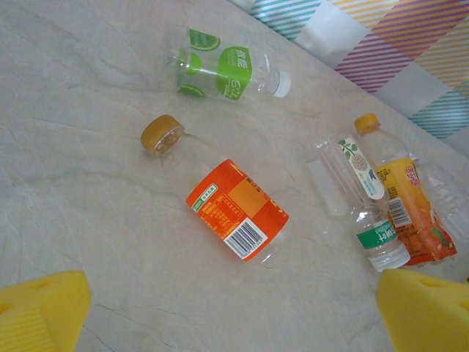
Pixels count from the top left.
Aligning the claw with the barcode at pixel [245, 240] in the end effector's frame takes 1.2 cm right and 7.8 cm down.
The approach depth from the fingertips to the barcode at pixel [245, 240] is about 12.2 cm.
